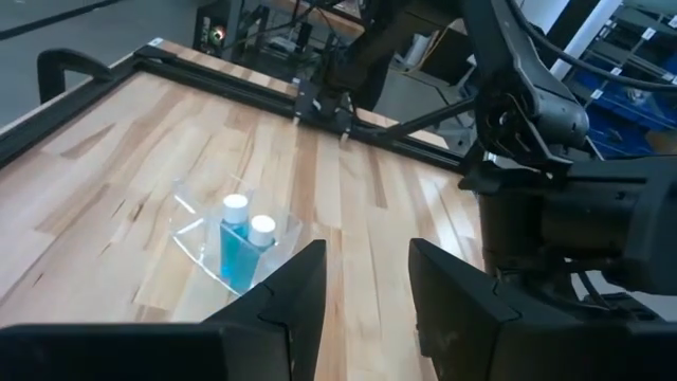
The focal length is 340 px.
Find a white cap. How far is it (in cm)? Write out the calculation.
Position in the image: (261, 227)
Opposite edges: (259, 246), (264, 215)
Span in the image = √((264 - 259)² + (246 - 215)²) = 31 px
Physical span ≈ 3.0 cm
Depth = focal length · physical span / span in the image = 340 · 3.0 / 31 = 32.9 cm
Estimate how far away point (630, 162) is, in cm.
20.1
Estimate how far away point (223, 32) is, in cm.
222.7
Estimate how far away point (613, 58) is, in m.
3.67
